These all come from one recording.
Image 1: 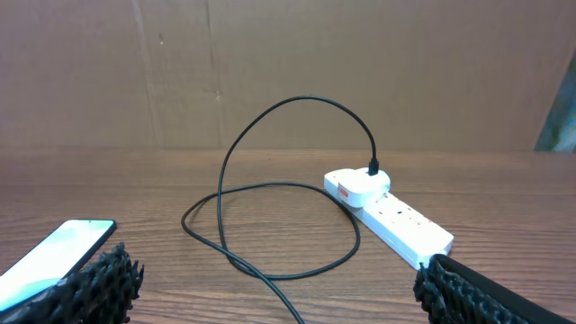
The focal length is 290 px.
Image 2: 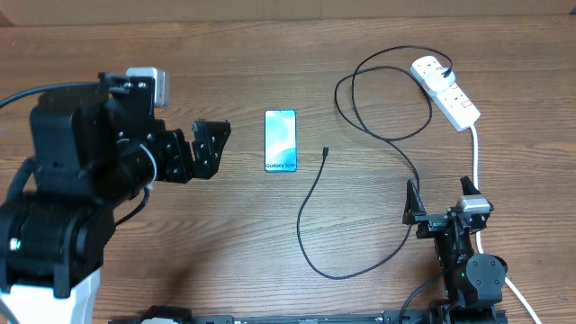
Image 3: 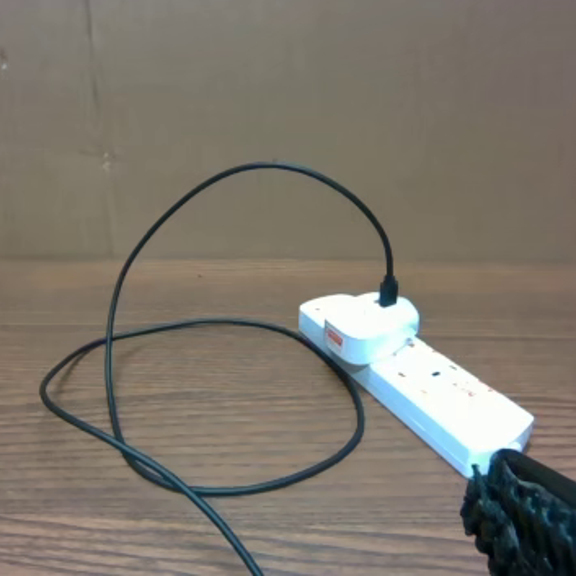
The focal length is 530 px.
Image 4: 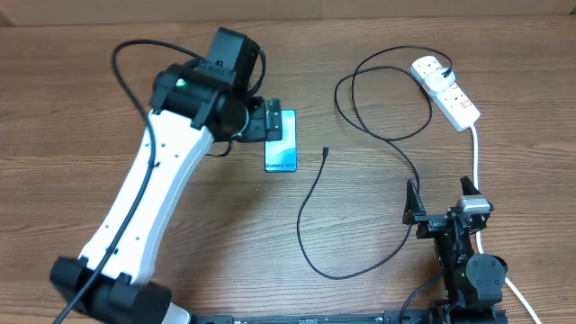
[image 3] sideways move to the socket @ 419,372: Right by 13.4 cm
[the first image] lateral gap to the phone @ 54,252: Left by 28.2 cm
